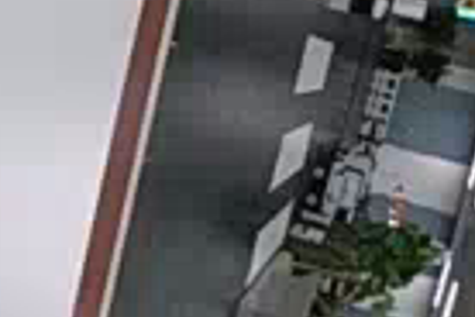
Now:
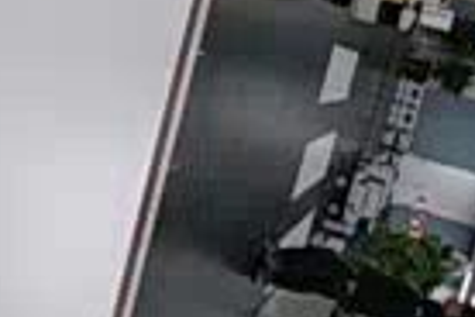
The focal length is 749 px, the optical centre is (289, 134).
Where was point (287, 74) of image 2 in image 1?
[260, 65]
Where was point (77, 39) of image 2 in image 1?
[26, 9]
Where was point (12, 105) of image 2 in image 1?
out of view
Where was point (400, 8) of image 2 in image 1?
out of view
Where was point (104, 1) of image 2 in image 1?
out of view
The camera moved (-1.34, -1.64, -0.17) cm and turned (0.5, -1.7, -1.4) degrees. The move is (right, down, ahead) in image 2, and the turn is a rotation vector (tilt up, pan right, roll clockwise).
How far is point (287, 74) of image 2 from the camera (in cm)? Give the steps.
In image 1: (260, 65)
Lens distortion: small
Without the rotation = (260, 65) rotated by (-0.5, 1.7, 1.4) degrees = (284, 71)
Parallax in x = 284 - 287 = -3 px, too small to triangulate
Depth by eye ≈ 532.3 cm
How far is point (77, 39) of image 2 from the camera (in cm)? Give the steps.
In image 1: (26, 9)
Lens distortion: small
Without the rotation = (26, 9) rotated by (-0.5, 1.7, 1.4) degrees = (54, 11)
Parallax in y = 11 - 39 = -28 px
Pixels from centre = 11 - 134 = -123 px
Depth = (focal length * move down - pixels from centre * move ahead) / parallax = (749 * (-1.64) - (-123) * (-0.17)) / (-28) = (-1228.36 - 20.91) / (-28) = -1249.27 / (-28) = 44.6 cm
